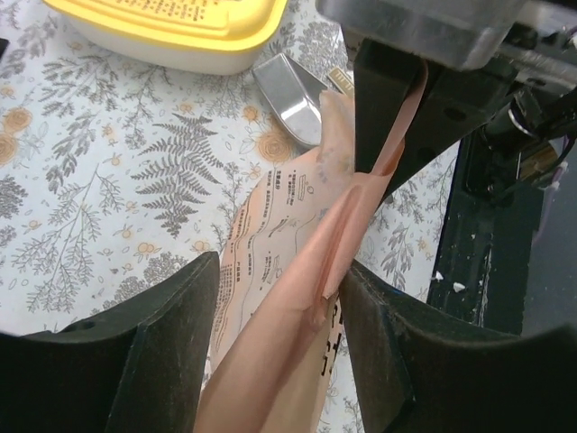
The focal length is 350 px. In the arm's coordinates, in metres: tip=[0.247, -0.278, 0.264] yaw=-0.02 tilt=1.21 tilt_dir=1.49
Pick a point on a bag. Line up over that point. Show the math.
Bag: pixel (299, 227)
Spot straight below the gripper: (251, 301)
Gap right in the image ≈ 0.034 m
Gap up in the image ≈ 0.055 m
Image right, in the arm's axes = (cos(yaw), sin(yaw)) = (cos(-0.02), sin(-0.02)) = (1.000, -0.020)
Image up, in the arm's axes = (-sin(yaw), cos(yaw)) = (0.020, 1.000)
Move = gap right × image right + gap up × image up = 0.034 × (1.000, -0.020) + 0.055 × (0.020, 1.000) = (0.035, 0.054) m
Goal = tip + move = (0.247, -0.278) + (0.035, 0.054) = (0.282, -0.224) m
Distance to move = √(0.035² + 0.054²) = 0.064 m
Already lined up (within 0.02 m)? 0.064 ≥ 0.02, so no
